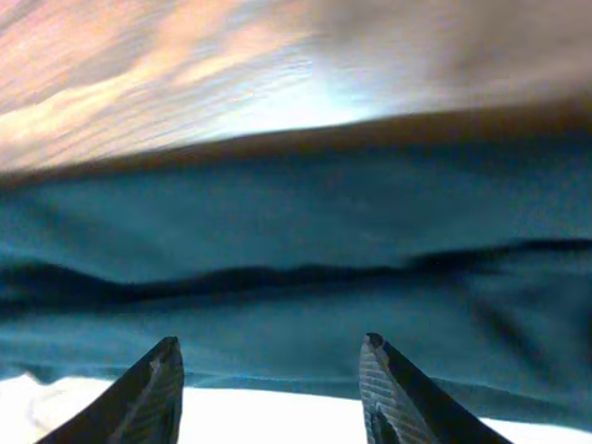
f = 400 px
What distance is the fabric at (479,250) from the camera at in inches?
Answer: About 6.1in.
If I wanted my jaws lined up with the fabric at (479,250), how far would I slide sideways in inches?
Answer: Right: 3.2in.
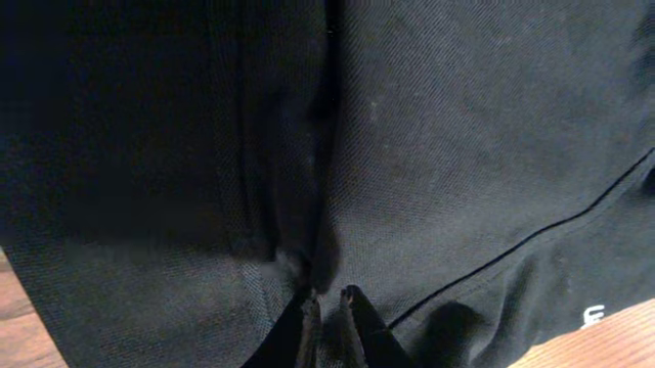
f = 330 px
What distance is the small white neck label from the camera at in inches?
Answer: About 6.3in.
If I wanted my jaws lined up with the small white neck label, how far would I slide sideways in inches?
Answer: Right: 5.1in.
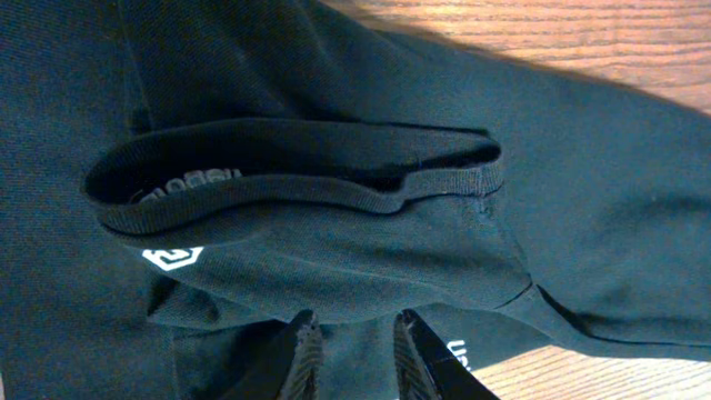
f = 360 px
What distance is the fabric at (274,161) from the camera at in inches?
Answer: About 5.7in.
If I wanted my jaws lined up with the fabric, how far would I slide sideways in inches?
Answer: Left: 1.3in.
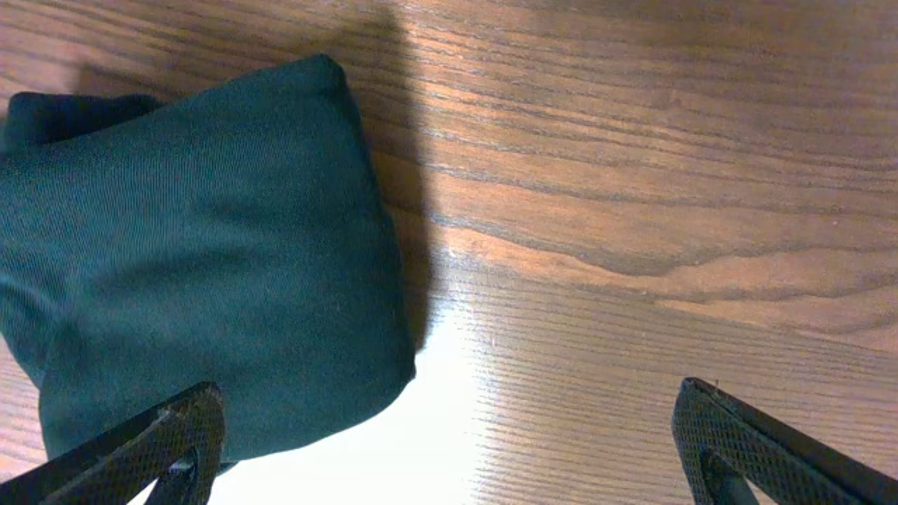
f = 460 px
What distance is the fabric at (201,267) from the camera at in inches?
Answer: About 7.2in.
If I wanted my jaws lined up with the fabric at (201,267), how far would I slide sideways in inches?
Answer: Left: 3.9in.
